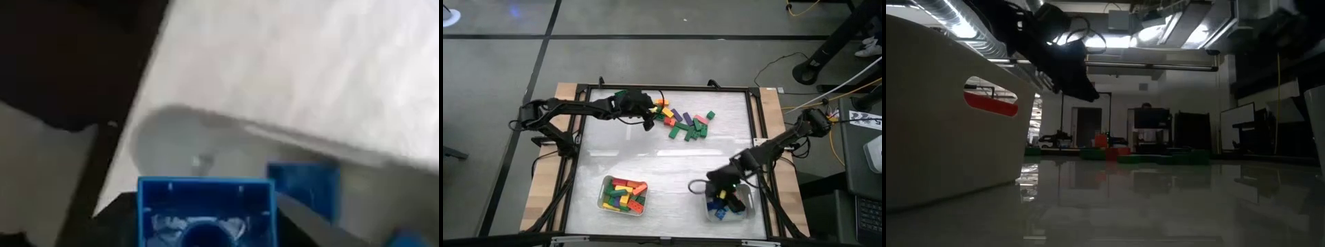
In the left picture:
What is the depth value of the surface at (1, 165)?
1406 mm

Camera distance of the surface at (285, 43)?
243 mm

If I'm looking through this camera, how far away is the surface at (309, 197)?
184 mm

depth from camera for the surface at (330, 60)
231 mm

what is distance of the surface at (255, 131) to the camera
239 mm

